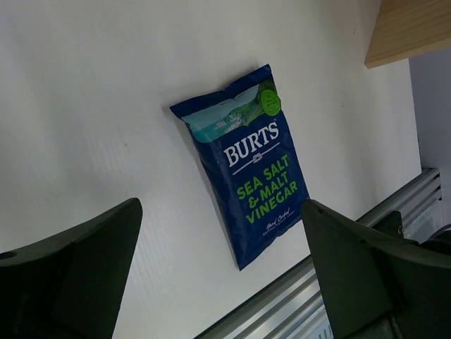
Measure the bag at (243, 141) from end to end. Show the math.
Actual size ~ 18.2 cm
Endpoints: (221, 90), (282, 233)
Size in pixels = sqrt((282 - 221)**2 + (233 - 90)**2) = 155 px
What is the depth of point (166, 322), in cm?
27.3
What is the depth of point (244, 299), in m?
0.33
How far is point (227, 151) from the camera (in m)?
0.27
